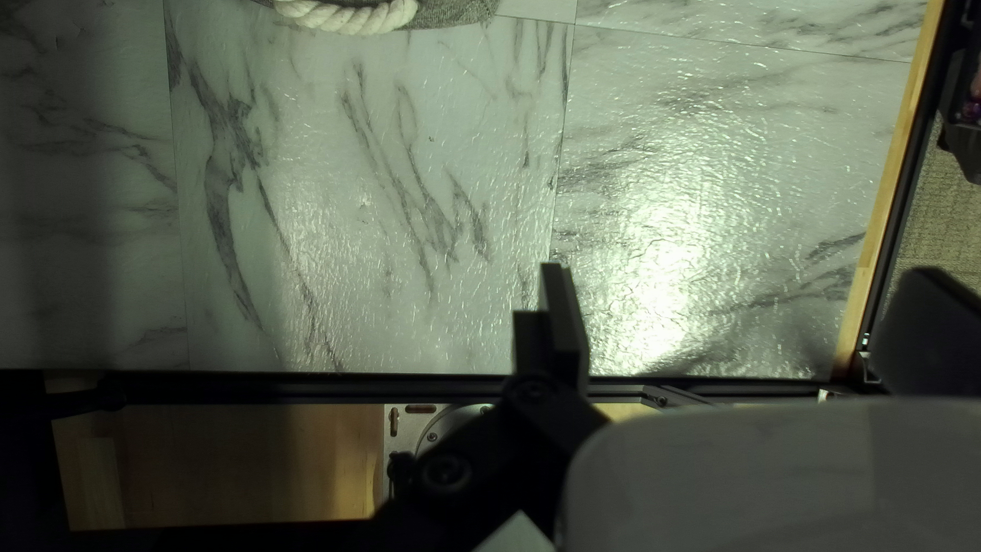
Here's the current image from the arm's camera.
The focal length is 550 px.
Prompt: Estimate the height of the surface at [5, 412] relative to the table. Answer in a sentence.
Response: Its height is 0.021 metres.

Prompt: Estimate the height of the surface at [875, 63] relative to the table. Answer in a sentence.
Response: Its height is 0.000 metres.

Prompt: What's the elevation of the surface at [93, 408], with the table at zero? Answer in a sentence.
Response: It's 0.019 metres up.

